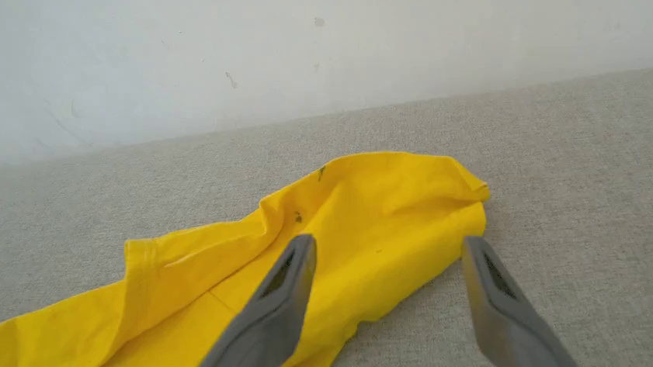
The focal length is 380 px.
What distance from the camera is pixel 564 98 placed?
28.6cm

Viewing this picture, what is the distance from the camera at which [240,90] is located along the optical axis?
0.489 metres

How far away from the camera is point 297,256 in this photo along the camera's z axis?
9.7 centimetres

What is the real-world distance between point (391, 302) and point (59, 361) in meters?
0.170

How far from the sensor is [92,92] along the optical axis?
0.526m

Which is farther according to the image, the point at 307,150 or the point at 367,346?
the point at 307,150

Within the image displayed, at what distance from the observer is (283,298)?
0.277 ft

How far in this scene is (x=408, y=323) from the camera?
0.174 m

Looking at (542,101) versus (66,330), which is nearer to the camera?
(66,330)

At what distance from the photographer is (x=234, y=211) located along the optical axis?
271 millimetres

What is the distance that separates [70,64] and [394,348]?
20.31 inches

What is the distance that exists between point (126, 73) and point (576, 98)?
0.487 meters

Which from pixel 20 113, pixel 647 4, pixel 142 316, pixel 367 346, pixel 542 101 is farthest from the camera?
pixel 20 113

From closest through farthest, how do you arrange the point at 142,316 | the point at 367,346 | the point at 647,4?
the point at 367,346, the point at 142,316, the point at 647,4

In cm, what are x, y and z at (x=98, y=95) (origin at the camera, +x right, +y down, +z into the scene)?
(-28.3, -11.0, 52.8)

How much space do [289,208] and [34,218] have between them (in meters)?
0.244

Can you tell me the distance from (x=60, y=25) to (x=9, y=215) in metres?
0.229

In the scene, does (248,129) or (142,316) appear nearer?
(142,316)

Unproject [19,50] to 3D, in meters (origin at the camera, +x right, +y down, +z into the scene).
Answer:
(-0.354, -0.155, 0.496)

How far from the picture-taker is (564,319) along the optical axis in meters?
0.153

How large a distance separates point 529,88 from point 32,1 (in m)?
0.514

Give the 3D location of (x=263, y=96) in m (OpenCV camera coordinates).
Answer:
(-0.076, -0.106, 0.490)

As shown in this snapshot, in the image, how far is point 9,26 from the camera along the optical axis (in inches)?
18.73
